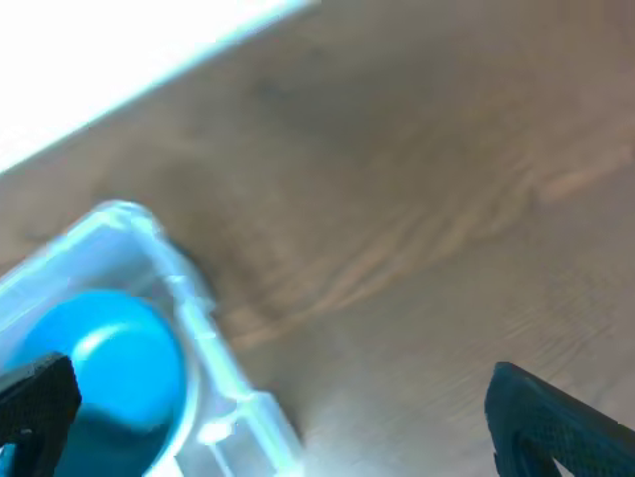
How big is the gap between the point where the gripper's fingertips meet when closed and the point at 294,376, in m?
0.34

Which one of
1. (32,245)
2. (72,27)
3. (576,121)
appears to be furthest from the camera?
(32,245)

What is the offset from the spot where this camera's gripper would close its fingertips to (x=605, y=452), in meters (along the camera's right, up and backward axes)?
(0.050, 0.005, 0.030)

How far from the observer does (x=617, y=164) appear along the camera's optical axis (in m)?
0.43

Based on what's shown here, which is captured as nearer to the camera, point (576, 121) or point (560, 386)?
point (560, 386)

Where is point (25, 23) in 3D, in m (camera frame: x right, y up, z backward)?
(-0.270, 0.200, -0.369)

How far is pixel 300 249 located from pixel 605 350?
28.6 cm

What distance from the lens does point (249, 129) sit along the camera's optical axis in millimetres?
495

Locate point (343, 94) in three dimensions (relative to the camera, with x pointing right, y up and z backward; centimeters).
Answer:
(2.8, 16.2, -49.1)

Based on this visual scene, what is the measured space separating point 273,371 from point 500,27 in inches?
17.38

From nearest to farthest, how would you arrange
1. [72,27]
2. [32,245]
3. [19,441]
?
[19,441], [72,27], [32,245]

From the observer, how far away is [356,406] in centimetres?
40.8

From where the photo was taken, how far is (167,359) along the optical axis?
40.8 centimetres

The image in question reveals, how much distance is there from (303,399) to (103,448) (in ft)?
0.64

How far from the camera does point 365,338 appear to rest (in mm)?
422

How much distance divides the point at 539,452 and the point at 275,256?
38.1 cm

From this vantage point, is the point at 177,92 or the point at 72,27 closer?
the point at 72,27

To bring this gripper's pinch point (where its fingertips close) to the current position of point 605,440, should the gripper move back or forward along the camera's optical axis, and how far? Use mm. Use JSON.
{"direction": "back", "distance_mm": 29}

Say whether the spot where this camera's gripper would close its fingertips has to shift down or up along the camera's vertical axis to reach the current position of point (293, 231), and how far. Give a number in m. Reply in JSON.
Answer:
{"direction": "up", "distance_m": 0.042}

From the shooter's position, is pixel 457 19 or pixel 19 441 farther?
pixel 457 19

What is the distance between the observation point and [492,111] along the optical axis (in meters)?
0.46

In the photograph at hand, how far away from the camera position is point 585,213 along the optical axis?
1.401ft

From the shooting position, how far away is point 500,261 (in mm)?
425

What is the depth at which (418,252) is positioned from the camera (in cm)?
43.7

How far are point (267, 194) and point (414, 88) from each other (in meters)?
0.20

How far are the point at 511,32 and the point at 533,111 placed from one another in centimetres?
9.8

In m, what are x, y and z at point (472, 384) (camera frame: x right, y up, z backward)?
(0.139, -0.132, -0.402)
